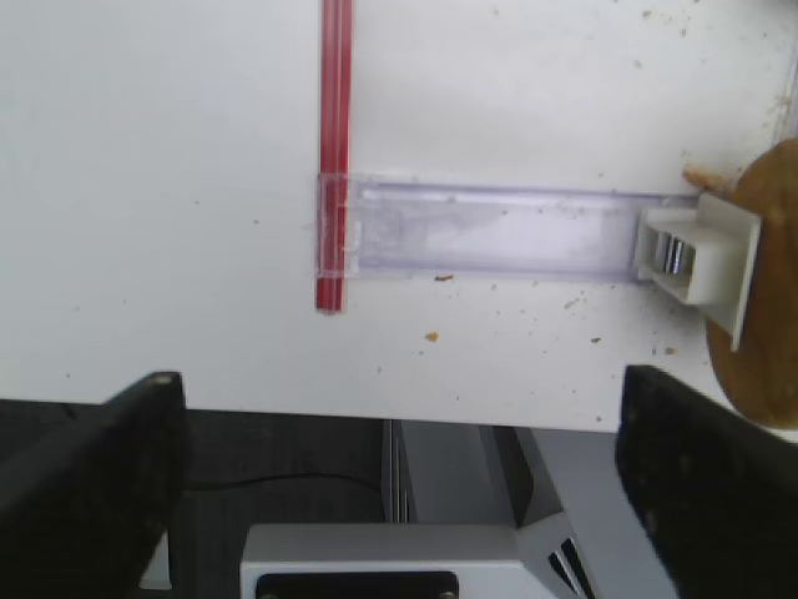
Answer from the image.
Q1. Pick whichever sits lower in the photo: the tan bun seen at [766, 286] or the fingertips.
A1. the fingertips

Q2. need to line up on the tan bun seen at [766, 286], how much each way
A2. 106 millimeters to the right; 1 millimeter up

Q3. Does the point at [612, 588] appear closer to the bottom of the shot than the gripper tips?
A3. yes

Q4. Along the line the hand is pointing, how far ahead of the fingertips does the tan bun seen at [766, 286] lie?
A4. 61 millimeters

